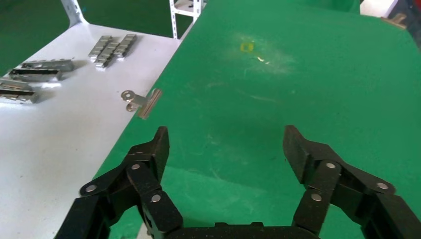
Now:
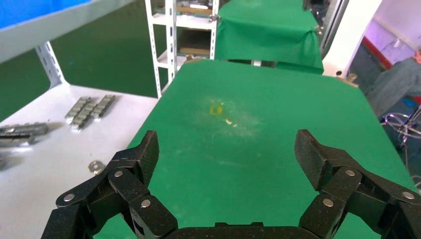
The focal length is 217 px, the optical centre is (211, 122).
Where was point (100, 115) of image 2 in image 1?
[123, 54]
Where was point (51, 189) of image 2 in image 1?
[84, 120]
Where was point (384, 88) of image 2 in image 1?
out of view
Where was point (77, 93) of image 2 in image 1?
[97, 32]
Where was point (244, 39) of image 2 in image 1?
out of view
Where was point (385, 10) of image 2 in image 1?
out of view
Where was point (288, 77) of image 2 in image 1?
[324, 17]
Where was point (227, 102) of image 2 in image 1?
[258, 40]
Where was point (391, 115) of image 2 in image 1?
out of view
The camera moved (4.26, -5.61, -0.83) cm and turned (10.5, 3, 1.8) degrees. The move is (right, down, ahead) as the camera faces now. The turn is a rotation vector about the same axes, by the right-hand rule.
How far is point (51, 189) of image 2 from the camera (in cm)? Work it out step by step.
Same point in image 1: (84, 120)
Lens distortion: small
With the camera's turn undone = (84, 120) rotated by (-10.5, -3, -1.8) degrees = (66, 165)
Shift in y = 165 - 189 = -24 px
Pixels from centre = 165 - 122 = 43 px
Depth = (focal length · move down - pixels from centre · move ahead) / shift = (217 · (-5.61) - 43 · (-0.83)) / (-24) = (-1217.37 - (-35.69)) / (-24) = -1181.68 / (-24) = 49.2 cm
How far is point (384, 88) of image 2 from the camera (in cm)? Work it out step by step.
Same point in image 1: out of view, so can't triangulate
Depth by eye ≈ 157.8 cm
